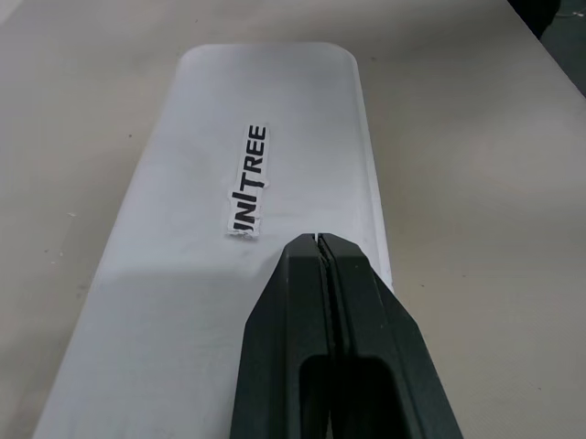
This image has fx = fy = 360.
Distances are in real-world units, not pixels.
| dist the spot at (240,218) to the spot at (575,102) | 171 millimetres |
| farthest of the spot at (230,240) and the spot at (575,102) | the spot at (575,102) |
| depth reading for the spot at (210,149) | 123 millimetres |
